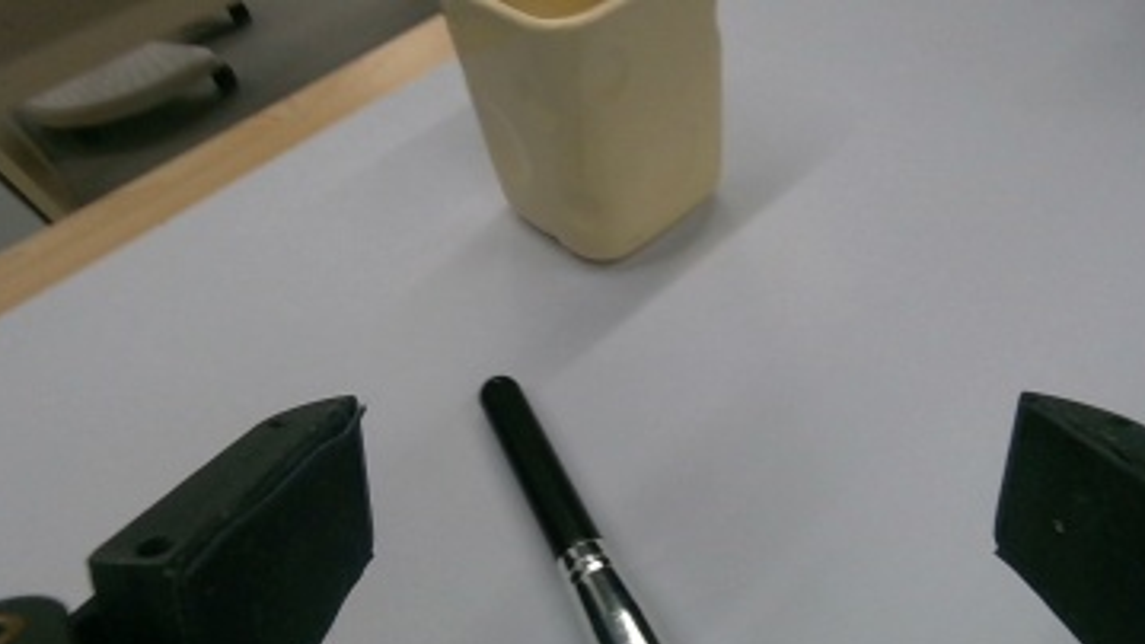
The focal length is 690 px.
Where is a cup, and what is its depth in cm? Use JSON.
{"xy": [594, 122], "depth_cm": 24.3}
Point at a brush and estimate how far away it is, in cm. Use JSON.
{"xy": [569, 518], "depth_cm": 22.1}
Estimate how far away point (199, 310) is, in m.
0.327
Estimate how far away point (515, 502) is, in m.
0.244
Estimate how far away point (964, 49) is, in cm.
35.4
